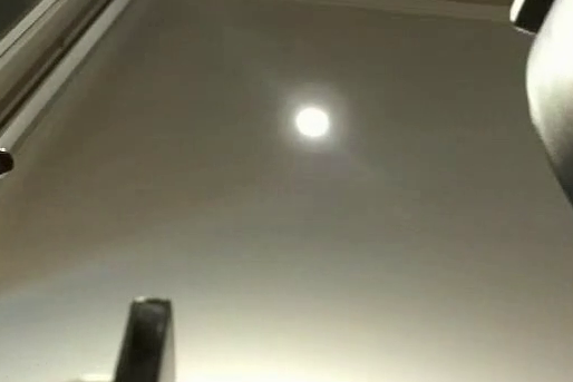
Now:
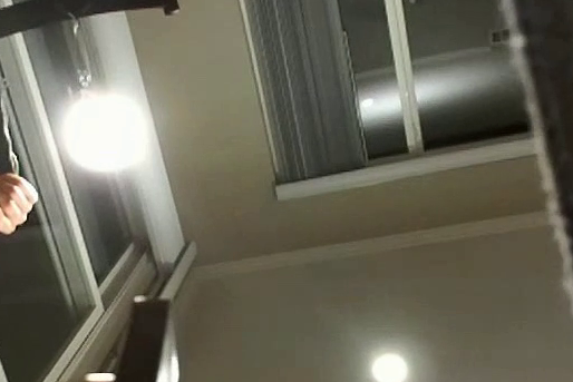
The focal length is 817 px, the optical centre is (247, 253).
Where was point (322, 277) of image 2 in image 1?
[278, 18]
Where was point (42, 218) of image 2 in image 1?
out of view
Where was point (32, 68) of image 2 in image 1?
out of view
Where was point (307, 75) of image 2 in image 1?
out of view
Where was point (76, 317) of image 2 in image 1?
out of view
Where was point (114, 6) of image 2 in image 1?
out of view
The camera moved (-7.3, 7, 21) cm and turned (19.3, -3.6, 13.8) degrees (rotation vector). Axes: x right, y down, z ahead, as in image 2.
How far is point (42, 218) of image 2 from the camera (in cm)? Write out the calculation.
Same point in image 1: out of view, so can't triangulate
Depth by eye ≈ 310.5 cm
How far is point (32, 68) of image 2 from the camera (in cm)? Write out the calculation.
Same point in image 1: out of view, so can't triangulate
Depth by eye ≈ 296.5 cm
